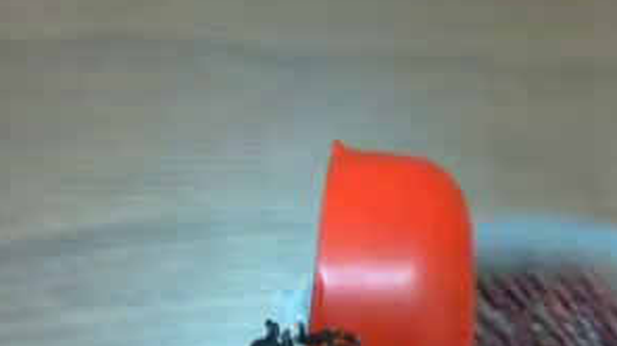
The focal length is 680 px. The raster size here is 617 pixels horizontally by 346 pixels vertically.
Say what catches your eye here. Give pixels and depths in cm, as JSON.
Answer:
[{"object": "orange scoop", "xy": [388, 286], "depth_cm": 11.1}]

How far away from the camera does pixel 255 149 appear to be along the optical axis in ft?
1.120

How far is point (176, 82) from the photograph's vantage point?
35.1 centimetres

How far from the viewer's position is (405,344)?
11.1 cm

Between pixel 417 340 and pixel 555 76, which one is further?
pixel 555 76

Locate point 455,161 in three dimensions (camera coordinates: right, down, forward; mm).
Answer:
(74, -6, 342)

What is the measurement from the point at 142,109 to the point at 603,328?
0.237 metres

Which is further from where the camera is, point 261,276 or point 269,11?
point 269,11

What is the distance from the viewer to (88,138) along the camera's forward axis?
0.341m

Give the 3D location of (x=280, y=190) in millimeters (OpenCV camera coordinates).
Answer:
(-14, 8, 336)

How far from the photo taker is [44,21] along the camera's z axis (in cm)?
35.9

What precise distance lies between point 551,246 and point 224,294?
14.8 cm

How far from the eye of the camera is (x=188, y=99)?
348mm

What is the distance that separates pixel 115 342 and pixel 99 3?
0.583 feet

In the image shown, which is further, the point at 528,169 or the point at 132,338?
the point at 528,169

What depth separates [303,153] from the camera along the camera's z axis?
341 millimetres

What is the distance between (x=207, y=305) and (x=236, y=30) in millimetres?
144

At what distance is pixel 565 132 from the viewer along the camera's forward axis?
34.7 centimetres
